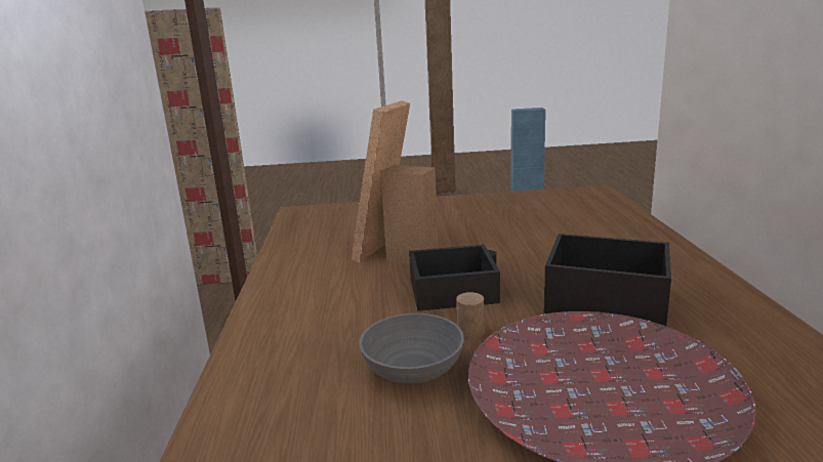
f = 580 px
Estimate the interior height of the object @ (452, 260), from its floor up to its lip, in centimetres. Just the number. 4.0
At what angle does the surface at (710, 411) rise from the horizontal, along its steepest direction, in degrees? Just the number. 15
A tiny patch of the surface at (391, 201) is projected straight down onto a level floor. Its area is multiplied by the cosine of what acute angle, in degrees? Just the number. 90
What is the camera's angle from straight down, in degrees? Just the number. 70
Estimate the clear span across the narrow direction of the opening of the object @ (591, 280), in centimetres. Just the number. 10.3
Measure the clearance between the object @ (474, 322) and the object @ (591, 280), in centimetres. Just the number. 8.3
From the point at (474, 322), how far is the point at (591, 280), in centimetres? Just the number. 15.0
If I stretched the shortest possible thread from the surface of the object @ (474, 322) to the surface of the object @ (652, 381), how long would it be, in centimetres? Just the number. 2.7
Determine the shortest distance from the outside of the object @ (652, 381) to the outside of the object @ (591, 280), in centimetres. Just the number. 0.5
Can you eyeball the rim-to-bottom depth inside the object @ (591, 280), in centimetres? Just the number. 6.6
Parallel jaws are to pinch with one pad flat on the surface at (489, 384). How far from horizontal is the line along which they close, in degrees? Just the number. 71
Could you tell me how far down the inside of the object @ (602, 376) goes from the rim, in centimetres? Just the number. 1.6
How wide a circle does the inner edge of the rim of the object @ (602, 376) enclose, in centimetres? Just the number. 26.3
